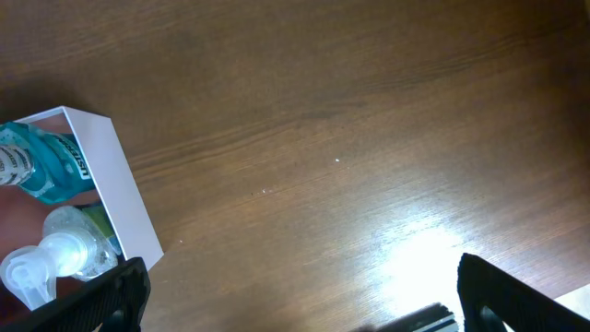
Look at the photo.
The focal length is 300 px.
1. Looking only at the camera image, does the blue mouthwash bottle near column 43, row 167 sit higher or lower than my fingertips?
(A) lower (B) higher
(B)
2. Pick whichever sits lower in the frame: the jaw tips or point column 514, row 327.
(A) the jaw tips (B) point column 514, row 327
(B)
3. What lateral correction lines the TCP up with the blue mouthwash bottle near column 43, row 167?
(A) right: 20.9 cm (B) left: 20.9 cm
(B)
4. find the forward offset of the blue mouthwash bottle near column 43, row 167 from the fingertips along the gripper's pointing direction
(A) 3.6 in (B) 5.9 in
(B)
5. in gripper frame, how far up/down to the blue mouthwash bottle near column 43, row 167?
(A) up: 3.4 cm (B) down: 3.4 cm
(B)
